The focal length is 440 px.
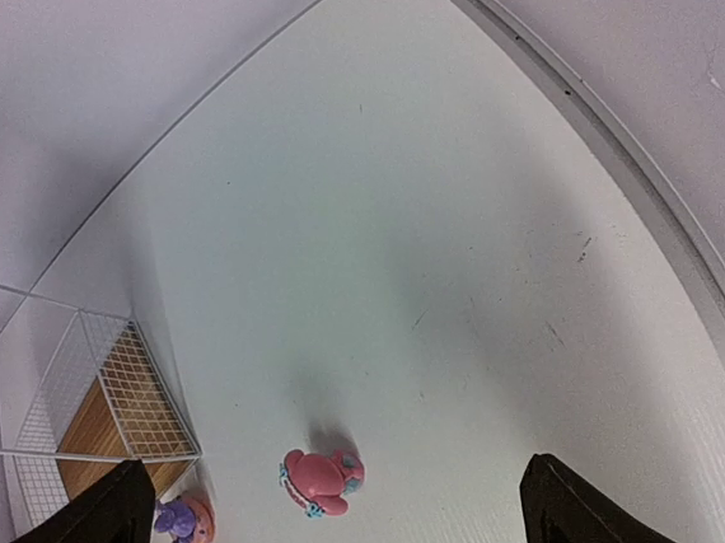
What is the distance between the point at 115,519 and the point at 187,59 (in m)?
0.563

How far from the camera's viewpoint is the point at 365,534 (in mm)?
293

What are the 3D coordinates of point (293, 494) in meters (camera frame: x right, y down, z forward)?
(-0.047, 0.156, 0.277)

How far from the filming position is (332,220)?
37.6 cm

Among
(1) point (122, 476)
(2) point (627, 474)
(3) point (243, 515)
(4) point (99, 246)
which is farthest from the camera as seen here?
(4) point (99, 246)

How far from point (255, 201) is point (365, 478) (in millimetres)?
281

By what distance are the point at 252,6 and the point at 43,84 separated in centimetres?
29.0

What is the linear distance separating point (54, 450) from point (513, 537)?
2.139ft

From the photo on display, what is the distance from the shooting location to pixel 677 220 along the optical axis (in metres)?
0.244

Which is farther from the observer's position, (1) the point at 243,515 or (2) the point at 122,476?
(1) the point at 243,515

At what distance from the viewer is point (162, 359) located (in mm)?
437

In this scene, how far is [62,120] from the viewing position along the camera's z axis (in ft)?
1.564

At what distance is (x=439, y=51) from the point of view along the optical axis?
369mm

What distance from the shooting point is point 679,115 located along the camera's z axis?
20.8 centimetres

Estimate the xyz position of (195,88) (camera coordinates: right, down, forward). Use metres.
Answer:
(-0.227, -0.252, 0.533)

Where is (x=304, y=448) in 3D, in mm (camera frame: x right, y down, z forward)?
(-46, 144, 335)

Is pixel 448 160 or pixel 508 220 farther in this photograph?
pixel 448 160

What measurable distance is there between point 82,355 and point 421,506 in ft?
1.669

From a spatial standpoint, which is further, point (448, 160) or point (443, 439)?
point (448, 160)

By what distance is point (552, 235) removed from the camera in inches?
11.28

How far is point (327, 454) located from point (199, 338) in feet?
0.602

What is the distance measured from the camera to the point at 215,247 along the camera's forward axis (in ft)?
1.441

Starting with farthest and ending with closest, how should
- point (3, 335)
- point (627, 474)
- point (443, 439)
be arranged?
point (3, 335) → point (443, 439) → point (627, 474)
